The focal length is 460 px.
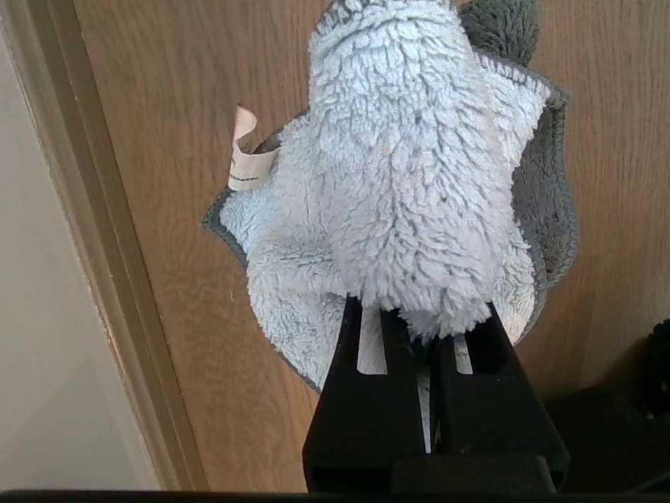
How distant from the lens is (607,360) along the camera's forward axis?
0.48 metres

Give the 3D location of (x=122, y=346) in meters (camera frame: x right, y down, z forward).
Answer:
(-0.220, 0.099, 0.487)

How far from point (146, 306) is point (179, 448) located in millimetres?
194

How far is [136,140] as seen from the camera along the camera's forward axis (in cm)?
44.0

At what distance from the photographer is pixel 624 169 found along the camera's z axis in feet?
1.34

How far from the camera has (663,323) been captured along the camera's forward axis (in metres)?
0.44

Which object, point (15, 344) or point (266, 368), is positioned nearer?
point (15, 344)

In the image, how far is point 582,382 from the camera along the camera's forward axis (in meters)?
0.49

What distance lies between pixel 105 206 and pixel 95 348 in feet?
0.46

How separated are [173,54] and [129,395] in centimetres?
34.9

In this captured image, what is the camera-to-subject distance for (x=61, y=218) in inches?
16.58

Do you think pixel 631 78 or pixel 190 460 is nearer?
pixel 631 78

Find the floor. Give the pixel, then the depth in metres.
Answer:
(656, 139), 0.398 metres

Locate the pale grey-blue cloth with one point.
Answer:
(405, 161)

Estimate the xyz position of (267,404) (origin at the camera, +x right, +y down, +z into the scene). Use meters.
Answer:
(-0.079, 0.182, 0.544)

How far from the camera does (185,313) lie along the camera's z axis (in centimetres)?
50.9

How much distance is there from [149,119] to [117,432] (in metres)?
0.32

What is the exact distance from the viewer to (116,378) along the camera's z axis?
0.49 m
